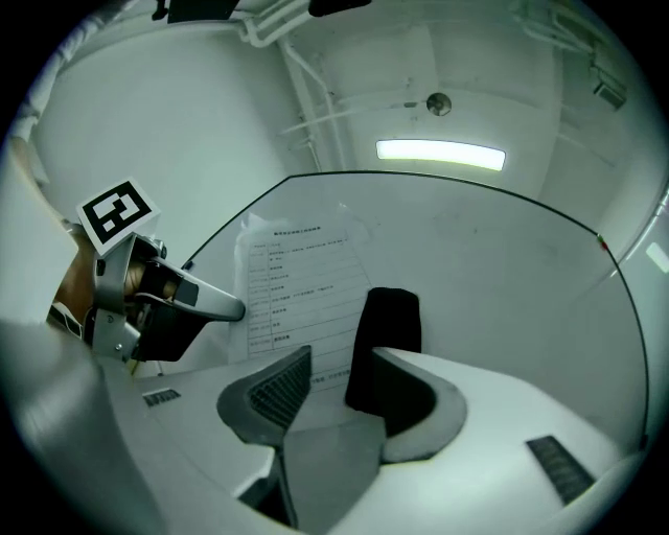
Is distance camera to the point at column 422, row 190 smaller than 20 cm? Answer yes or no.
no
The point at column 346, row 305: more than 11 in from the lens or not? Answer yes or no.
no
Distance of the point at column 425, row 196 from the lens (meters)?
approximately 0.301 m
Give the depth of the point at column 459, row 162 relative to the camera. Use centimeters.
approximately 105.2 cm
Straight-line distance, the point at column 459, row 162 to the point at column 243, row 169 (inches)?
approximately 85.1 in
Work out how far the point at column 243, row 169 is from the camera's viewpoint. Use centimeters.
approximately 139.9 cm
